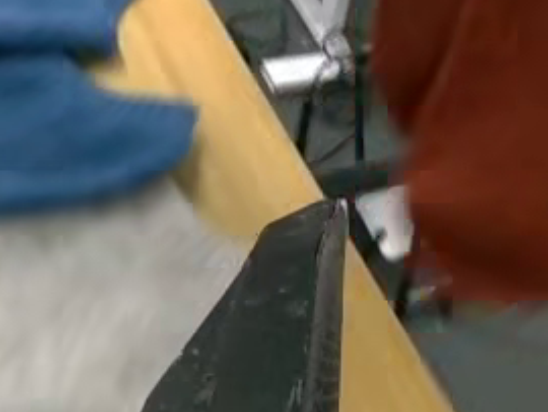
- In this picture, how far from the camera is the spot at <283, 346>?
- 0.072 m
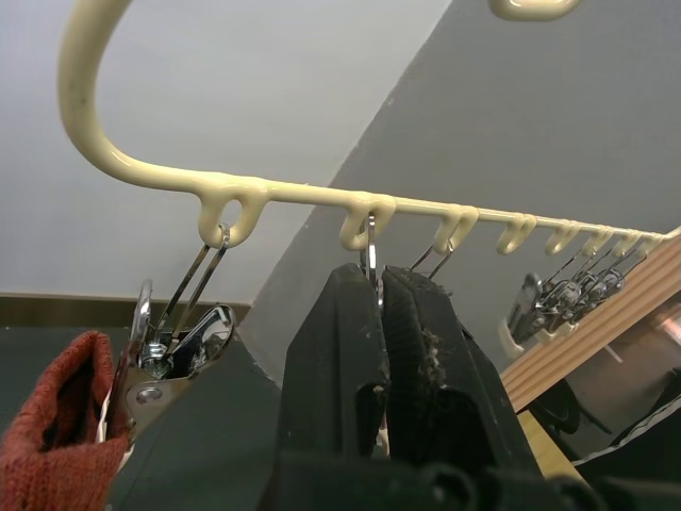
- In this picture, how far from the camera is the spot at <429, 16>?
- 0.813 m
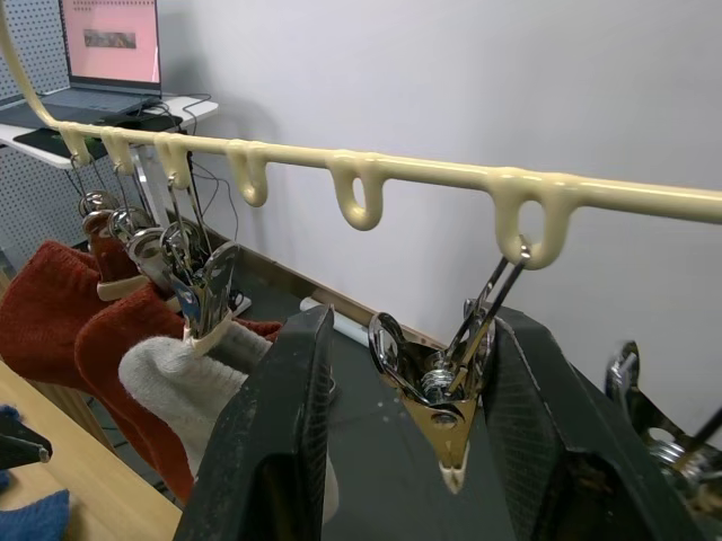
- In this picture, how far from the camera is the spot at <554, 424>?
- 0.062 m
